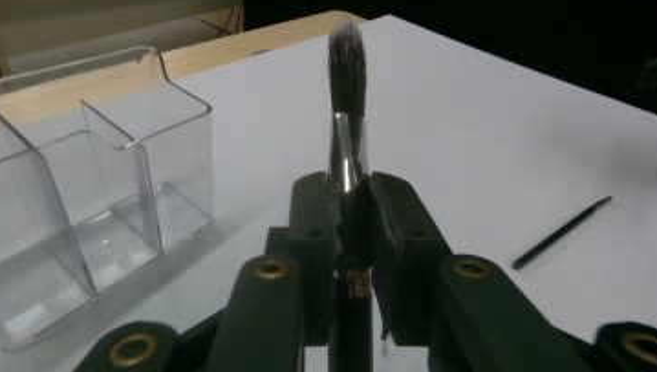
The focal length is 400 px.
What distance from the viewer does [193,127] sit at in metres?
0.20

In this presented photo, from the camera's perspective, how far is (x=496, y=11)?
0.99m

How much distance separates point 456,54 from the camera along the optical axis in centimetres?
56.2

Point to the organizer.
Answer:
(61, 202)

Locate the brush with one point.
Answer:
(344, 81)

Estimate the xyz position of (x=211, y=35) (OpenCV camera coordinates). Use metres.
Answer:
(-0.616, -0.788, 2.046)

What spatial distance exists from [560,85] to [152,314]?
21.61 inches

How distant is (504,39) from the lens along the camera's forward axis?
3.301 ft

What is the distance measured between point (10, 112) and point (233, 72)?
266mm

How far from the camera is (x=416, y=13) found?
3.794 ft

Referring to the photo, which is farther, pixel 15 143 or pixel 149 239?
pixel 149 239

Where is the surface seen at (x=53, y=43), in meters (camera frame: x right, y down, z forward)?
(-0.909, -0.472, 1.261)

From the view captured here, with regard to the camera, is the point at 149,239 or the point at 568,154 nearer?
the point at 149,239

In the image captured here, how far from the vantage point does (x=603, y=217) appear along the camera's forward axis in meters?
0.33

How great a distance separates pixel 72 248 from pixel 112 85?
0.303 ft

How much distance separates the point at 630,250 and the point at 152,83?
1.166 ft

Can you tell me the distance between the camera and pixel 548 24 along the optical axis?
92.1cm

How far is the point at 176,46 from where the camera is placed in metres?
1.94

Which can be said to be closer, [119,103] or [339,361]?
[339,361]
